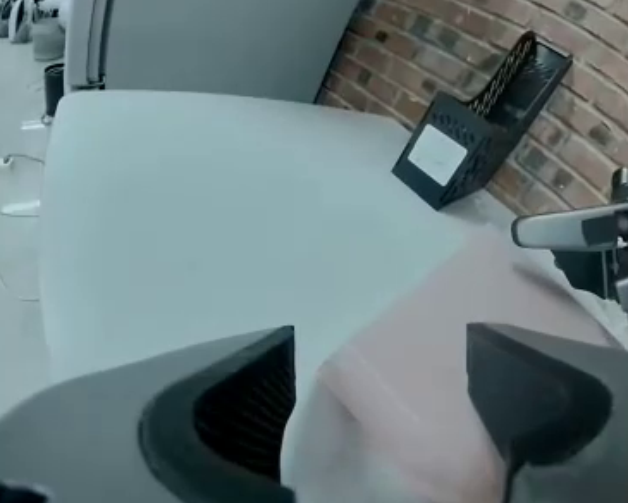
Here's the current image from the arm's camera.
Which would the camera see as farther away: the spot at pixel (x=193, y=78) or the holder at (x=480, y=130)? spot at pixel (x=193, y=78)
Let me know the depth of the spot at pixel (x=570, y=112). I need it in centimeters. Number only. 27.1
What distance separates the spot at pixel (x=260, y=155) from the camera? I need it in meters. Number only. 0.254
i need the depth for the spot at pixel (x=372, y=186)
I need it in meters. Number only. 0.289
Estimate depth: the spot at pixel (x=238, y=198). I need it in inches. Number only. 8.1
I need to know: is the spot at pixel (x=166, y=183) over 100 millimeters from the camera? yes
